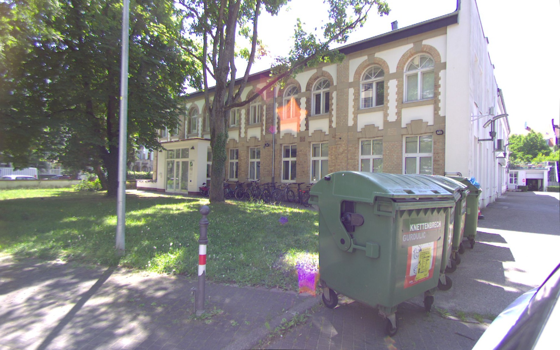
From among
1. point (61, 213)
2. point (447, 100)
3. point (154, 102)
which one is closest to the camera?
point (61, 213)

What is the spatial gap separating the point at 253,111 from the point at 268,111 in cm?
206

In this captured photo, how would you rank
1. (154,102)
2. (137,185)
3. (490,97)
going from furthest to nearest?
(137,185), (490,97), (154,102)

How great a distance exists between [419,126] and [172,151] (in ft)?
61.6

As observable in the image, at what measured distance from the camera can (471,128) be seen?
11313 mm

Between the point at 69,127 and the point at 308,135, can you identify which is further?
the point at 308,135

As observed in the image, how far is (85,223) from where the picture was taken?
274 inches

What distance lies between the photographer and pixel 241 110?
1976 cm

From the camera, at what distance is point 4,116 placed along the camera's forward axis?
13.0 m

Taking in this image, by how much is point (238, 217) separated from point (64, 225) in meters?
4.13

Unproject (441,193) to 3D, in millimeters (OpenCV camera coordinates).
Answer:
(1690, 217, 2970)

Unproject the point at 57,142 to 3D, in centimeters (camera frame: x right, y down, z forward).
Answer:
(-930, -118, 1229)

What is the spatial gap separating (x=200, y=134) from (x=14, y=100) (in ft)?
39.3

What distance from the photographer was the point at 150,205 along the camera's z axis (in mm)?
10941

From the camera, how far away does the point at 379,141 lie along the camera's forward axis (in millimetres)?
14205

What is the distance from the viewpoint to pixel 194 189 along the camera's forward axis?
1965 cm

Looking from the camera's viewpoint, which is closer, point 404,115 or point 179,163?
point 404,115

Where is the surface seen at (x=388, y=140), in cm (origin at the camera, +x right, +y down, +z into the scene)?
(514, -136, 1325)

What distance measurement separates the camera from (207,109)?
13253 millimetres

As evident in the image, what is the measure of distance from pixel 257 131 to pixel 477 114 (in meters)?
11.7

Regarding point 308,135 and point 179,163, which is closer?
point 308,135

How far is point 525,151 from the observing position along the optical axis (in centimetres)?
7389

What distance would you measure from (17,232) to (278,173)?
12.8 metres
